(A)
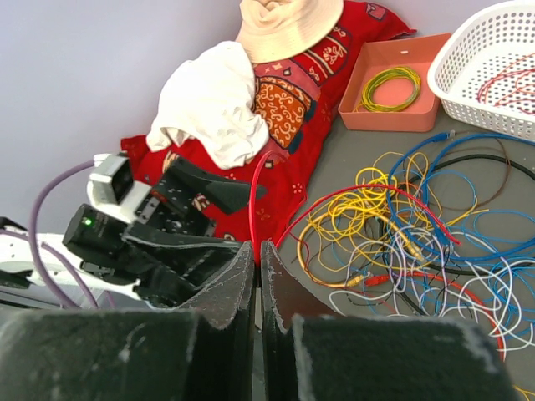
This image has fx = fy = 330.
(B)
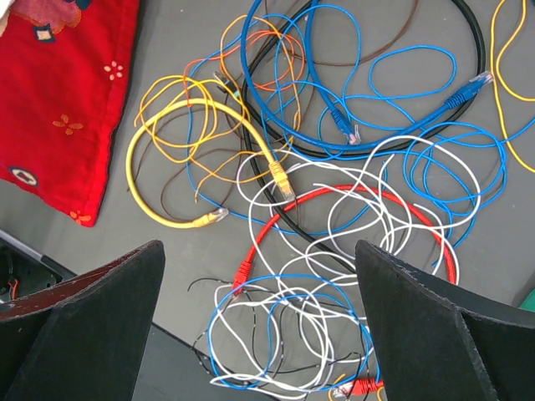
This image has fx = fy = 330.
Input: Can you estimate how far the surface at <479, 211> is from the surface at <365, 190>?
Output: About 10.5 cm, straight-line.
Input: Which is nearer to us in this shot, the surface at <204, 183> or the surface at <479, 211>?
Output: The surface at <479, 211> is closer.
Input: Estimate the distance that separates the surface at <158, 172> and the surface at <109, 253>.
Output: Estimated: 12.4 cm.
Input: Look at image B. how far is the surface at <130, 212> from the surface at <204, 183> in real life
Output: The distance is about 10.9 cm.
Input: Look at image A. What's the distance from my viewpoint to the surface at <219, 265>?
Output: Its depth is about 33.1 cm.
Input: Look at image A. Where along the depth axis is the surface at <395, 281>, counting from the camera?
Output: Looks like 53.1 cm.
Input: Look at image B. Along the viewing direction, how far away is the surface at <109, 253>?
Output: It's 42.2 cm away.
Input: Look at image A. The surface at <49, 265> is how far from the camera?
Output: Roughly 48.7 cm.
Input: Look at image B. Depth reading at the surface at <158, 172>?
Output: The surface at <158, 172> sits about 41.1 cm away.
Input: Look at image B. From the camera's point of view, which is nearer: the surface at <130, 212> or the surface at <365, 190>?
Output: The surface at <365, 190> is closer to the camera.
